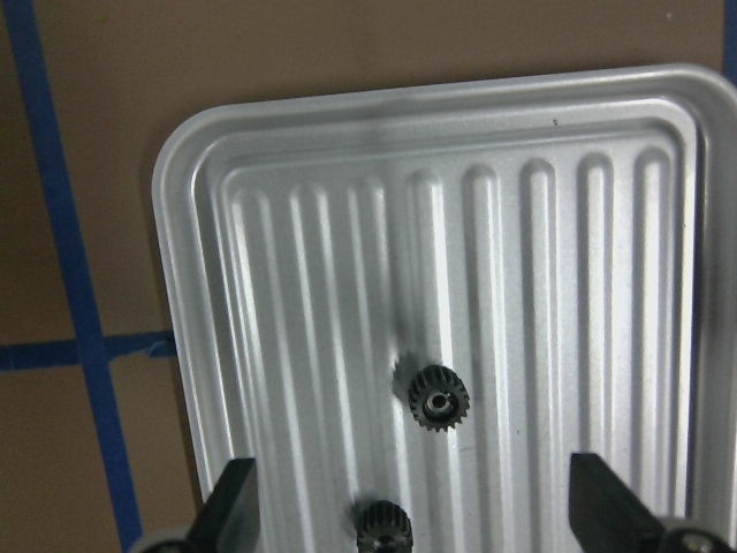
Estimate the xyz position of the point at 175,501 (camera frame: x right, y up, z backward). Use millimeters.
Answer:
(-77, -89, -212)

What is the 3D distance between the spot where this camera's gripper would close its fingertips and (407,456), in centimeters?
5.1

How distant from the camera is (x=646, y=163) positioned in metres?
0.19

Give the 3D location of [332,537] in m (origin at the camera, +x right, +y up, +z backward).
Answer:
(-0.016, -0.105, -0.215)

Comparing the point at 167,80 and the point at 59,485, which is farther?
the point at 59,485

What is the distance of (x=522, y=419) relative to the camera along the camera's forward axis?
208 mm

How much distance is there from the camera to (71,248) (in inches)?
7.53

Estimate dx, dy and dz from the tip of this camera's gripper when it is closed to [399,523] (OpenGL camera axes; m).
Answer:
(-0.001, -0.037, -0.045)

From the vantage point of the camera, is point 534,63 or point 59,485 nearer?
point 534,63

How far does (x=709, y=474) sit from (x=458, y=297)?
0.13 metres

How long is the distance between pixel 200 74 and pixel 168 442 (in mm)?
137

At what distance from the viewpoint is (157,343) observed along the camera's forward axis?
0.653ft

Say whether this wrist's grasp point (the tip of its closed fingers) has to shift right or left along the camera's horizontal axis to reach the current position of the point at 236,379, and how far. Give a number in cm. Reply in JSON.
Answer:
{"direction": "left", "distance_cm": 6.2}

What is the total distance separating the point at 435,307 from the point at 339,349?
0.129 feet

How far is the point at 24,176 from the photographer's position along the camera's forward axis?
0.19m

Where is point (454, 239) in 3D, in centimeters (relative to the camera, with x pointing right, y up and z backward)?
(3.0, 1.4, -19.3)

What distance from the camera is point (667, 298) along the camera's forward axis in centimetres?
20.0

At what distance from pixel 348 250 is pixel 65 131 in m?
0.10

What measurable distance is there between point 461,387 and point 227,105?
125 mm

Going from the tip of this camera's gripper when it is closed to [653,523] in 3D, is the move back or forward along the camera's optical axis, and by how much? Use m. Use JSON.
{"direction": "back", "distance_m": 0.050}

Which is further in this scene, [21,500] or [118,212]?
[21,500]

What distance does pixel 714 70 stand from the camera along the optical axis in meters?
0.19

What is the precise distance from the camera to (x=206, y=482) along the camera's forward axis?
8.16 inches

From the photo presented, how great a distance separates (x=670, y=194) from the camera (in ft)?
0.63
